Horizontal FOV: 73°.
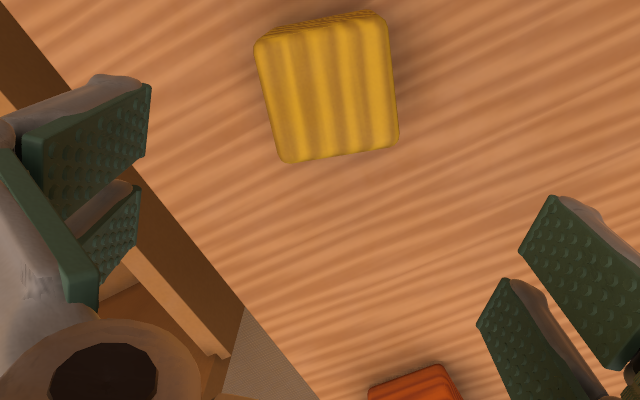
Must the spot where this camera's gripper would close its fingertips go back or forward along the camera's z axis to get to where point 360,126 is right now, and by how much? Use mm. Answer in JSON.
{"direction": "forward", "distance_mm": 139}

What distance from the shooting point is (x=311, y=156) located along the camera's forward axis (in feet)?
0.913

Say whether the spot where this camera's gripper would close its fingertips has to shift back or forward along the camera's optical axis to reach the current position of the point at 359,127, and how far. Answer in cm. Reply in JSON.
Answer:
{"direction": "forward", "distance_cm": 13.9}

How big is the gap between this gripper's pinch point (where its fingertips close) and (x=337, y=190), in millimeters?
248

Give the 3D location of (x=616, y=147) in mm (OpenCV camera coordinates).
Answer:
(240, -42, 352)

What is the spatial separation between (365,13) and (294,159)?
0.100 m

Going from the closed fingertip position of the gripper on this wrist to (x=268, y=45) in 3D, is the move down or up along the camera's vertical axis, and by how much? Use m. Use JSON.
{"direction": "up", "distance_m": 0.094}

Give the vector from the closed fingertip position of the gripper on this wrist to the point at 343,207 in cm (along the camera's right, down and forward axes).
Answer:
(1.6, 0.1, 25.4)

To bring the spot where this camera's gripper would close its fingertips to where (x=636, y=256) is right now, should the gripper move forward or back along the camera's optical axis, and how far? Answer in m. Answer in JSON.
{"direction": "back", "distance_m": 0.033}

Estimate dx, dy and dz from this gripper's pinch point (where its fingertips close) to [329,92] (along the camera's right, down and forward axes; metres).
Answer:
(0.001, -0.070, 0.130)

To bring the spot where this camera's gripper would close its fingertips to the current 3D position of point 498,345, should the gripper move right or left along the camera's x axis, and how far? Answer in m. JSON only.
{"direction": "right", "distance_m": 0.049}

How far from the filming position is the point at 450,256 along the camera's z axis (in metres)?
0.403

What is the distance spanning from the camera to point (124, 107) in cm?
10.0

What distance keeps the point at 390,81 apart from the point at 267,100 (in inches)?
2.93

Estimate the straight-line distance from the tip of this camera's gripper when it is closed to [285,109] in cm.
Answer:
15.1

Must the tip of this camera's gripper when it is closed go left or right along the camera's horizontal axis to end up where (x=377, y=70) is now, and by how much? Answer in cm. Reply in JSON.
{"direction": "right", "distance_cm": 2.9}

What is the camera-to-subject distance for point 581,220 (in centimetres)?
11.0

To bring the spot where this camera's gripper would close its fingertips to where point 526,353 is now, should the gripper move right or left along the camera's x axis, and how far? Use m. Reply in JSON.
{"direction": "right", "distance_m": 0.051}

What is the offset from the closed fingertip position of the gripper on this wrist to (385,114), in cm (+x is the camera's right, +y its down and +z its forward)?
(3.6, -5.8, 13.5)

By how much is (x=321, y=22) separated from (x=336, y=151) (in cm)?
8.0
